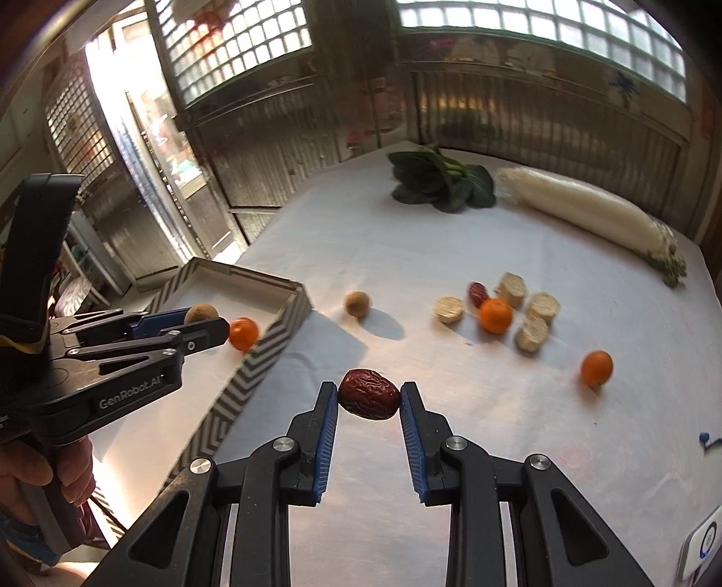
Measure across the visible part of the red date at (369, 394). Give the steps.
Actual span ≈ 2.1 cm
Edges: (362, 417), (377, 372)
Span in the image = √((377 - 362)² + (417 - 372)²) = 47 px
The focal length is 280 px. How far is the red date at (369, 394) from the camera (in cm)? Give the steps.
Depth = focal length × actual span / span in the image = 280 × 2.1 / 47 = 12.5 cm
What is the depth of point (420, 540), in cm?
14.5
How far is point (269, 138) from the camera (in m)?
0.683
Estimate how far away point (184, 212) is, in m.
1.547
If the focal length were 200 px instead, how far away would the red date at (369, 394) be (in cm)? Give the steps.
Depth = focal length × actual span / span in the image = 200 × 2.1 / 47 = 8.9 cm
